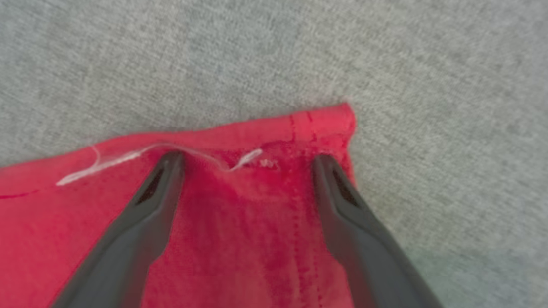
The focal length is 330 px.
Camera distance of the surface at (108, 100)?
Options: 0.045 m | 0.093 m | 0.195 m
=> 0.093 m
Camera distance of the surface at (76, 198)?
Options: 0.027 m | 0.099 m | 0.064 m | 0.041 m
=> 0.099 m
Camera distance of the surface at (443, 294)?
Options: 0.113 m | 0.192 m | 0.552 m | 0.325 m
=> 0.113 m
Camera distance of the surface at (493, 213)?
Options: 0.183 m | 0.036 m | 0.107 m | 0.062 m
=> 0.107 m
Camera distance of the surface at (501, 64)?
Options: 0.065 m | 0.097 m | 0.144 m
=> 0.097 m
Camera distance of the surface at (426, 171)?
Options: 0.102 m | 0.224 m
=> 0.102 m
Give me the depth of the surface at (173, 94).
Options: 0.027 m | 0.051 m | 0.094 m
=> 0.094 m
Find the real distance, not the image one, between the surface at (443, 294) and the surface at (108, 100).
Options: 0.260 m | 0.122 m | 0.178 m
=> 0.122 m
